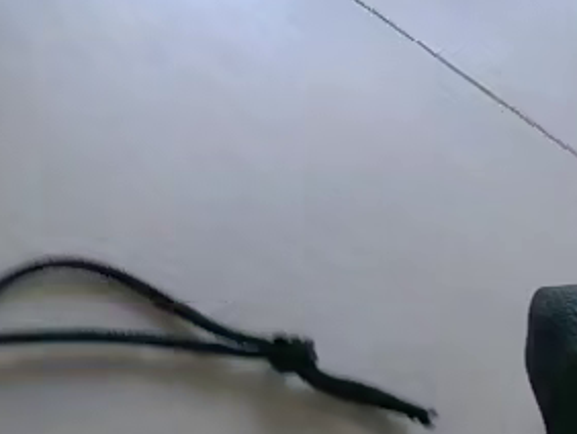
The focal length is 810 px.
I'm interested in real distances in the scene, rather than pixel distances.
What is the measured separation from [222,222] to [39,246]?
0.037 m

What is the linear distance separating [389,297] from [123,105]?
7.0 cm

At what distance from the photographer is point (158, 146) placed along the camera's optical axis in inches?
6.74

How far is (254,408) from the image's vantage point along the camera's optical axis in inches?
5.38

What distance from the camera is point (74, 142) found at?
165mm

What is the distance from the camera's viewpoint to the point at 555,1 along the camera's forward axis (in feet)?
0.869

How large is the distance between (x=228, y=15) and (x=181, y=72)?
0.097 ft

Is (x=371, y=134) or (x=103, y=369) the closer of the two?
(x=103, y=369)

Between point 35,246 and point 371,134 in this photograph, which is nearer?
point 35,246

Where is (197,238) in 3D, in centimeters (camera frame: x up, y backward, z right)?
(-0.4, -15.8, -1.8)

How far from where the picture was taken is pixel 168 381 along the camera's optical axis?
0.135 m

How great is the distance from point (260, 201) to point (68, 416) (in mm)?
64

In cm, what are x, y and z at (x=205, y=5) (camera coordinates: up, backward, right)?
(5.4, -21.2, -2.2)

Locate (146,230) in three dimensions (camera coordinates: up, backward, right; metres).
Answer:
(-0.003, -0.155, -0.028)

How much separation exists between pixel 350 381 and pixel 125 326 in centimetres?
4.0

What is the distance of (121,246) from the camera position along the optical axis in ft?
0.494

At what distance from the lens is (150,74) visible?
18.6cm

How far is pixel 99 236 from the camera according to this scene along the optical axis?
15.0 cm

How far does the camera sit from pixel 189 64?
0.193 metres

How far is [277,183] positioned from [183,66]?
4.0 centimetres
